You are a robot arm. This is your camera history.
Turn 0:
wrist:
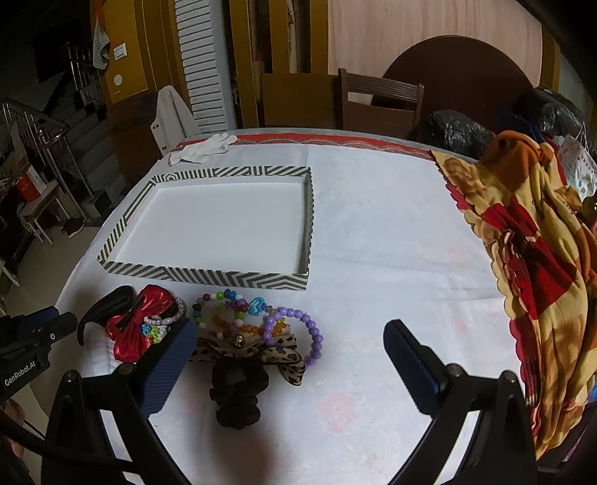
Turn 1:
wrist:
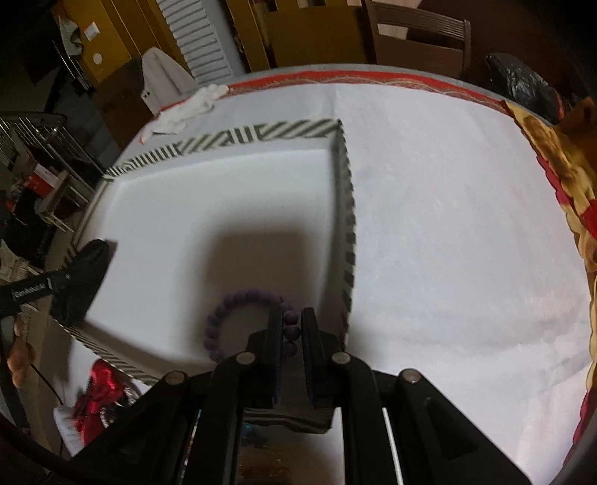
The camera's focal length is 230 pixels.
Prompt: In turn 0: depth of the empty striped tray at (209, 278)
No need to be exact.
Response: ~0.26 m.

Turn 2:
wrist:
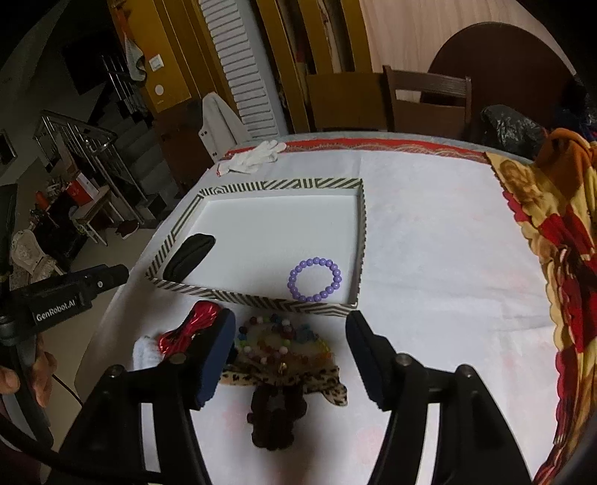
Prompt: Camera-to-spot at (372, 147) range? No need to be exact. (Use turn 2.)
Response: ~0.48 m.

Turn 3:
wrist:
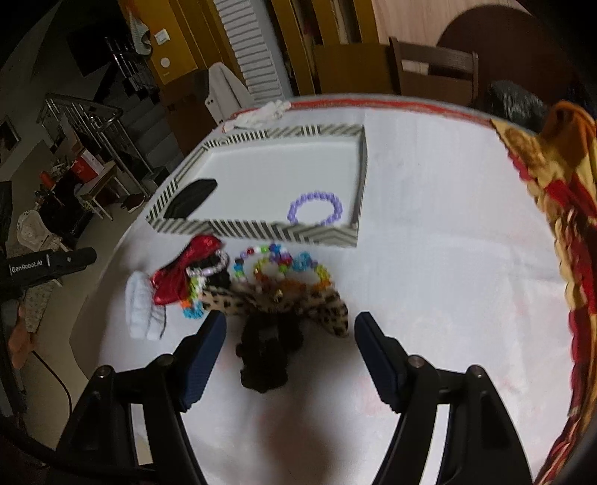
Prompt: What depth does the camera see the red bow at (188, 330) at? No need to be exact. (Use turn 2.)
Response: ~0.26 m.

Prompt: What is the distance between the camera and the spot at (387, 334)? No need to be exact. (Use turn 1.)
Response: ~0.13 m.

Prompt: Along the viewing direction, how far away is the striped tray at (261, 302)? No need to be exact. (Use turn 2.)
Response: ~0.27 m.

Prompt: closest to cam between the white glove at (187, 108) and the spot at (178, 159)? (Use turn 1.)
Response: The spot at (178, 159).

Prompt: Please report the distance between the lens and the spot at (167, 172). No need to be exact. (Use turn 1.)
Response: ~0.25 m.

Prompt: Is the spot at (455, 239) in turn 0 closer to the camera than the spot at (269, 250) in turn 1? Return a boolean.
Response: False

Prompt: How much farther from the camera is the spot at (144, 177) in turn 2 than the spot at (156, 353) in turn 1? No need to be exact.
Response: 1.90 m.

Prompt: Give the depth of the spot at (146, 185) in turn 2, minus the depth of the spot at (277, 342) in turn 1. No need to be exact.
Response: 1.96 m.

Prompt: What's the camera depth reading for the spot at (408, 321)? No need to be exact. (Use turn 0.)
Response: ~0.24 m.

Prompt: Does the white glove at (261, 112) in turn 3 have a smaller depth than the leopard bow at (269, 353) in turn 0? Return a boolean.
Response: False

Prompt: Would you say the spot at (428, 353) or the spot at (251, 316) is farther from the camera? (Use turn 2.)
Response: The spot at (251, 316).

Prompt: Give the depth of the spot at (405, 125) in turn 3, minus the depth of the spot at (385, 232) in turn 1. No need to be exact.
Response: 0.21 m.

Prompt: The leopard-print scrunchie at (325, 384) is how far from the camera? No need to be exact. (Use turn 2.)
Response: ~0.17 m.

